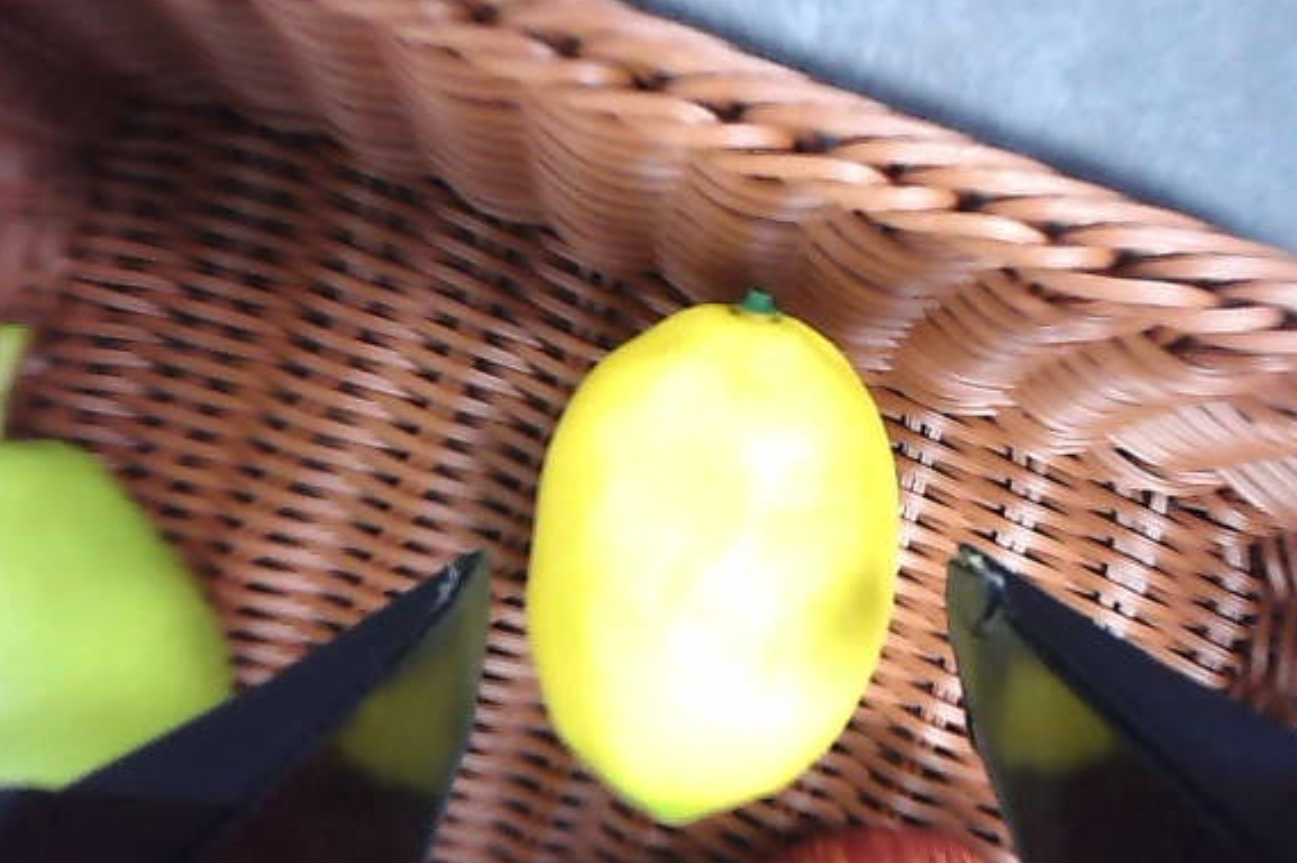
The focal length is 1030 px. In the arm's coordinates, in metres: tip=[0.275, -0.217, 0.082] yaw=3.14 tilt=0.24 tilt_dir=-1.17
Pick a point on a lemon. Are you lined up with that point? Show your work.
Lemon: pixel (709, 560)
Going straight down, the gripper lands at: (725, 563)
Error right in the image ≈ -0.002 m
Error up in the image ≈ 0.001 m
Image right, in the arm's axes = (cos(yaw), sin(yaw)) = (cos(3.14), sin(3.14)) = (-1.000, 0.002)
Image up, in the arm's axes = (-sin(yaw), cos(yaw)) = (-0.002, -1.000)
Move = error right × image right + error up × image up = -0.002 × (-1.000, 0.002) + 0.001 × (-0.002, -1.000) = (0.002, -0.001) m
New position = tip + move = (0.275, -0.217) + (0.002, -0.001) = (0.277, -0.218) m
Length of the move = √(0.002² + (-0.001)²) = 0.002 m
Lined up (within 0.02 m)? 0.002 < 0.02, so yes
